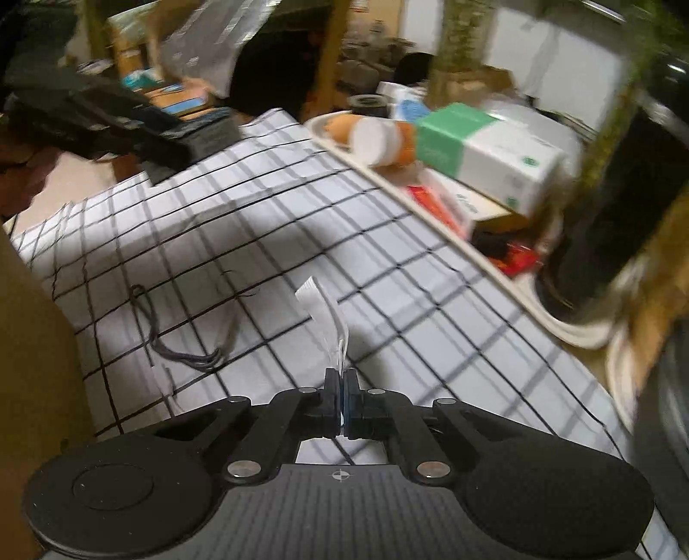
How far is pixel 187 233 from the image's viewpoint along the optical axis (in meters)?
0.272

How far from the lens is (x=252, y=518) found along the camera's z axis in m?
0.044

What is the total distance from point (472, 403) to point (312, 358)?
0.111 metres

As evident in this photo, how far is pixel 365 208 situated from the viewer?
301 millimetres

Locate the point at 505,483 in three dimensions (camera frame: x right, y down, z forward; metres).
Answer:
(0.032, 0.035, 0.049)

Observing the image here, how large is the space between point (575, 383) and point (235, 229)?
1.045 feet

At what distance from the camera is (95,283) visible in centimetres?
23.0

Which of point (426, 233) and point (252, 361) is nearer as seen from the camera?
point (252, 361)

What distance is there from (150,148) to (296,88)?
1.735ft

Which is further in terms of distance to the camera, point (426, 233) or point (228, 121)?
point (426, 233)

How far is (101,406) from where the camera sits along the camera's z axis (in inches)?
6.75

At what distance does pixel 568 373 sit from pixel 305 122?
0.641 m

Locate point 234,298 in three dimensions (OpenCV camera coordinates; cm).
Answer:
(-7.8, -0.1, 23.4)

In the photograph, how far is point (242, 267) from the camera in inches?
9.91

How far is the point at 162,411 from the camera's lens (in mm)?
178

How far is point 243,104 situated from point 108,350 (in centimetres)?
50.4

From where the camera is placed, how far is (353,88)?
0.725m

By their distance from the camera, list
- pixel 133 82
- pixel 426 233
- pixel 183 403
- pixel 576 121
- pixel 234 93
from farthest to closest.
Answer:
pixel 133 82 > pixel 576 121 > pixel 234 93 > pixel 426 233 > pixel 183 403

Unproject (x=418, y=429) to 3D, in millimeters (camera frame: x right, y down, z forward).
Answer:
(19, 31, 72)

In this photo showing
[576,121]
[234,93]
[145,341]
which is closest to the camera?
[145,341]

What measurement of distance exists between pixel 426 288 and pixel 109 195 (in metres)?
0.375

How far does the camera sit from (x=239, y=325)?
0.221 metres

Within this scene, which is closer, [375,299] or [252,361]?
[252,361]
